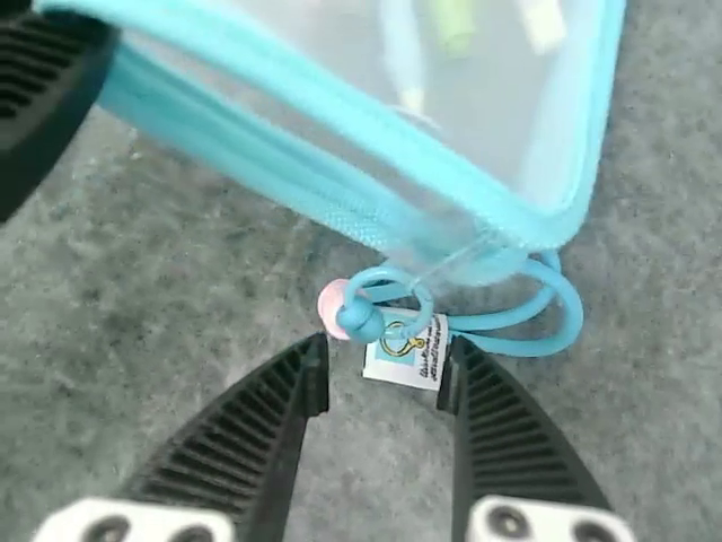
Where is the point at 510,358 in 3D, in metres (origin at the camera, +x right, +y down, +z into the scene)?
(0.053, 0.033, 0.194)

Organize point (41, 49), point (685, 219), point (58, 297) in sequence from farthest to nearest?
point (685, 219) → point (58, 297) → point (41, 49)

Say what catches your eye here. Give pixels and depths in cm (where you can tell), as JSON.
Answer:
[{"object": "zip ring", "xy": [384, 308]}, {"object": "white tag", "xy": [406, 351], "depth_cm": 18.9}]

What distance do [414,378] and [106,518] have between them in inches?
5.07

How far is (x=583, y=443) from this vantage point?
0.193 metres

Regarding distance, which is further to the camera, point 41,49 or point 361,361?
point 361,361

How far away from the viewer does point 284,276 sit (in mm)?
190

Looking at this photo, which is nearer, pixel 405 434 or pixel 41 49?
pixel 41 49

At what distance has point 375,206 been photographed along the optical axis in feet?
0.421

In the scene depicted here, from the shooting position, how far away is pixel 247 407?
103 mm

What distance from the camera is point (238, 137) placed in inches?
4.69

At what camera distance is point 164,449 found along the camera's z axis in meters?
0.088

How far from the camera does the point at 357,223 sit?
5.10 inches

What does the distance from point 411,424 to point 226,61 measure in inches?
5.52

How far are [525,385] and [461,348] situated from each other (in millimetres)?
78

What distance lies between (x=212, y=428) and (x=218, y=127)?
0.067m

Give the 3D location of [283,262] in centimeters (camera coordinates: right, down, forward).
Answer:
(-3.3, -0.3, 19.0)

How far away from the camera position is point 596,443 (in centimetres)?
19.4
